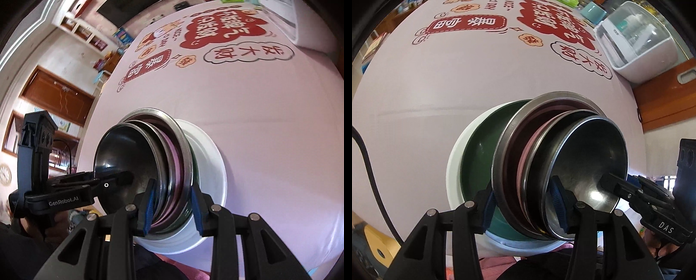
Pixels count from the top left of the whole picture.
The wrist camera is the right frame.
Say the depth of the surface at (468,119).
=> 17.1 cm, roughly.
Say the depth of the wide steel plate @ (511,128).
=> 9.9 cm, roughly.
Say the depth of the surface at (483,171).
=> 13.1 cm, roughly.
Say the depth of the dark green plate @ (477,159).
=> 13.1 cm, roughly.
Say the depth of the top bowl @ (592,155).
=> 12.7 cm, roughly.
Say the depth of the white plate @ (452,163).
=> 13.6 cm, roughly.
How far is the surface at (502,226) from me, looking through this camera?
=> 13.0 cm from the camera.
